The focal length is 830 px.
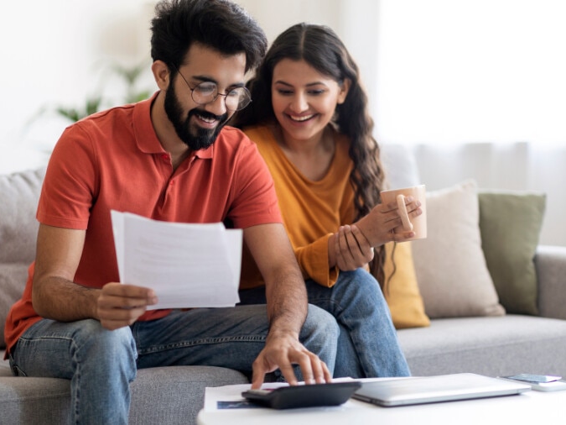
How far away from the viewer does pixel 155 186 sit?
176 cm

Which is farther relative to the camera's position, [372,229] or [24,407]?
[372,229]

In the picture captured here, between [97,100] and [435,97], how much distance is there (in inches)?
63.9

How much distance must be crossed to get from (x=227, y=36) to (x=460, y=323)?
3.96 feet

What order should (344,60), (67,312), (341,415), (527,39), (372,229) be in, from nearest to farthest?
1. (341,415)
2. (67,312)
3. (372,229)
4. (344,60)
5. (527,39)

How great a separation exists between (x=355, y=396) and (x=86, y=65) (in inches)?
142

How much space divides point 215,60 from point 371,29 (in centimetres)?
254

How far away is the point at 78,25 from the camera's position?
4.56 metres

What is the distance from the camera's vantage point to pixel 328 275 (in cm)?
188

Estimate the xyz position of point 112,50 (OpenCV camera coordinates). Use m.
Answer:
(-0.95, -0.90, 4.65)

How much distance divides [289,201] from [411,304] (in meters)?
0.55

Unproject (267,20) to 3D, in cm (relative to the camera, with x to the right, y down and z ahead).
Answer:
(-8, -103, 447)

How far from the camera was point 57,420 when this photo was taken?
62.0 inches

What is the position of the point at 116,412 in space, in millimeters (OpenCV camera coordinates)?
(-283, 341, 1417)

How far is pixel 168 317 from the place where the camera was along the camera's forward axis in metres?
1.82

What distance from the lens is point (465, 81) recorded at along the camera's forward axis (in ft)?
12.2

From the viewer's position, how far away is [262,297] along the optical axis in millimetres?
2007

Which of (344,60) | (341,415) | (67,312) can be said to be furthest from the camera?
(344,60)

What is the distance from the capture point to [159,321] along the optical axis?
5.95ft

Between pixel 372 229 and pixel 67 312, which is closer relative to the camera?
pixel 67 312

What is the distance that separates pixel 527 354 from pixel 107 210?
1280mm

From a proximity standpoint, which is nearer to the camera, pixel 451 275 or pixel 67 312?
pixel 67 312

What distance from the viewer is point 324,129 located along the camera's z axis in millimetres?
2330
